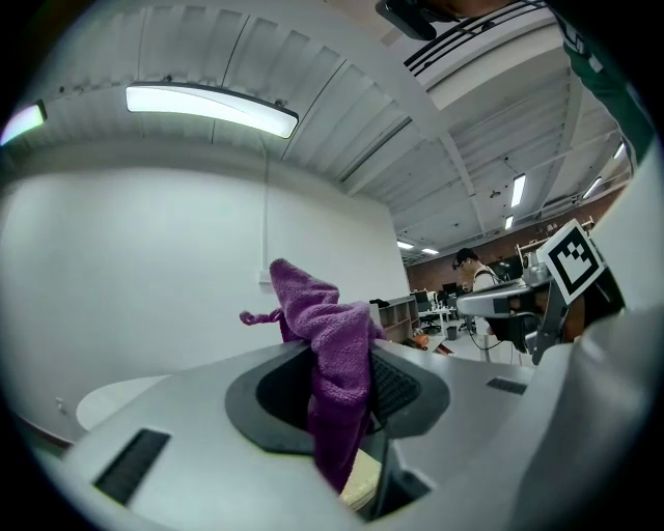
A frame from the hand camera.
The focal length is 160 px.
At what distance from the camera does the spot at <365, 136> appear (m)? 1.24 m.
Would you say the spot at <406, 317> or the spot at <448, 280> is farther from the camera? The spot at <448, 280>.
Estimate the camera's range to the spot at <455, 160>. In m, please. 1.27 m.
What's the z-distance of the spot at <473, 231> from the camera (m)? 3.85 m.
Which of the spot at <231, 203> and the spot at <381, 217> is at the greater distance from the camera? The spot at <381, 217>.
